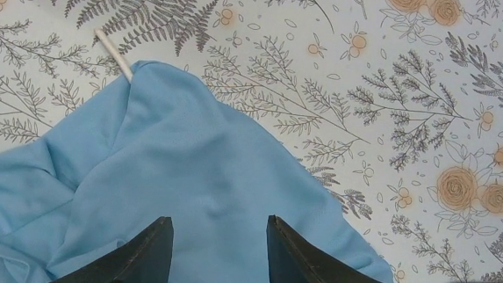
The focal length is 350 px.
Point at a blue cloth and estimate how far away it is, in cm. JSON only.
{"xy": [205, 177], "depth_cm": 26.5}
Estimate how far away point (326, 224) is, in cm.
27.2
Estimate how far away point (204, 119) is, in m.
0.261
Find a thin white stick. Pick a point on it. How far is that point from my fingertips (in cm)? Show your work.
Where the fingertips would meet: pixel (219, 224), depth ≈ 14.9 cm
Thin white stick: pixel (112, 53), depth ≈ 26.6 cm
Ahead = object depth − fingertip depth = 26.6 − 14.9 = 11.7 cm
Right of the fingertips ≈ -8.4 cm
Down from the fingertips ≈ -11.7 cm
Straight-line distance = √(ahead² + right² + down²) = √(11.7² + (-8.4)² + (-11.7)²) = 18.6 cm
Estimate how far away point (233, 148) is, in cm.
26.2
